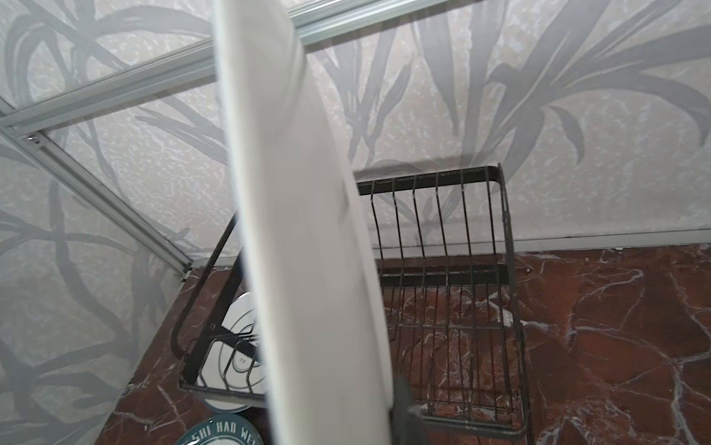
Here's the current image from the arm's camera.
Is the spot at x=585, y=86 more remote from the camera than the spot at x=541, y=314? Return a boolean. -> false
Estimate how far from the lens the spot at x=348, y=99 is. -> 42.2 cm
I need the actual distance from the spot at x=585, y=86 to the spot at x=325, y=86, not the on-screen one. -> 30.5 cm
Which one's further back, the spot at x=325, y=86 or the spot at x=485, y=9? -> the spot at x=325, y=86
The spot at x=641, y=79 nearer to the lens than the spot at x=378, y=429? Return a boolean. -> false
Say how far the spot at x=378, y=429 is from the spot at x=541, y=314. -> 44.3 cm
